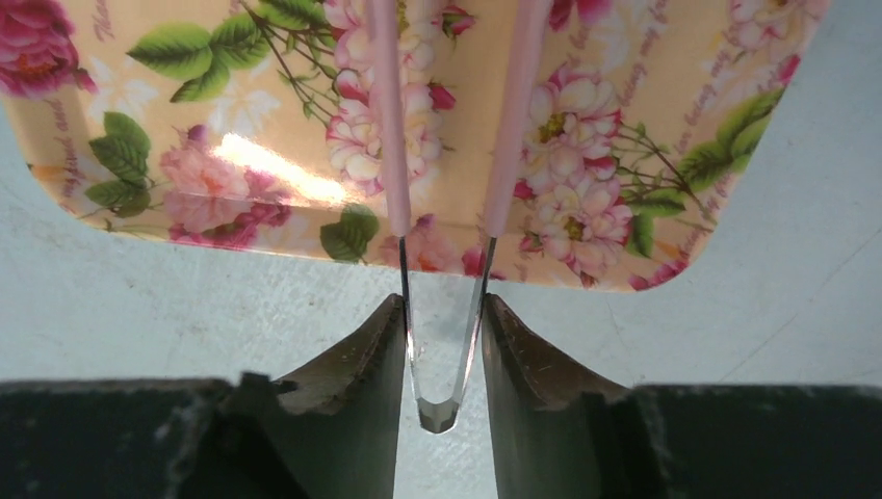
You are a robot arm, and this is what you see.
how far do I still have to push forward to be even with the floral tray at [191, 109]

0.041m

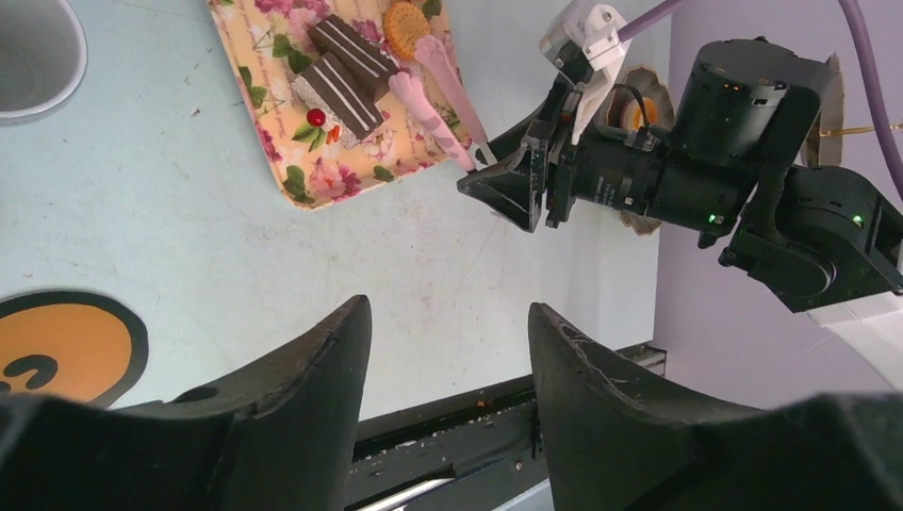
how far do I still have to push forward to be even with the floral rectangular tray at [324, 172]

0.209m

